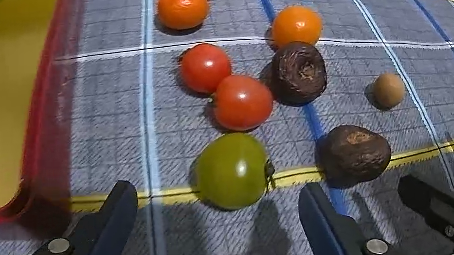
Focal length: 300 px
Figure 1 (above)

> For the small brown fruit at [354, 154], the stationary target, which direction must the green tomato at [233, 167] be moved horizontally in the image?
right
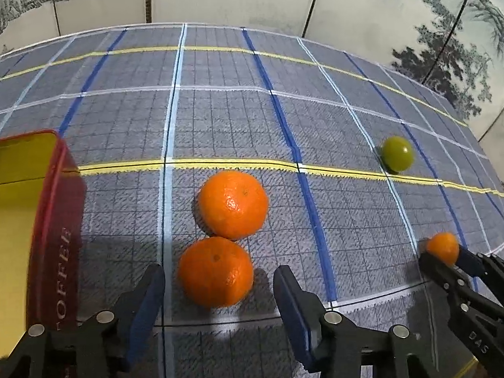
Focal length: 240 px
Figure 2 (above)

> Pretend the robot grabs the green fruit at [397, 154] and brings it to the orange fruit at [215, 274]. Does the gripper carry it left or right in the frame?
left
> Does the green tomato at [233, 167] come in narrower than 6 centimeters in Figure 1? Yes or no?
yes
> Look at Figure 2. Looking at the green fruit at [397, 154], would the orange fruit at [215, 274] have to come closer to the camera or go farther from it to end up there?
farther
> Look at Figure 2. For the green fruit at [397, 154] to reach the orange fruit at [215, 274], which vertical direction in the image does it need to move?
down
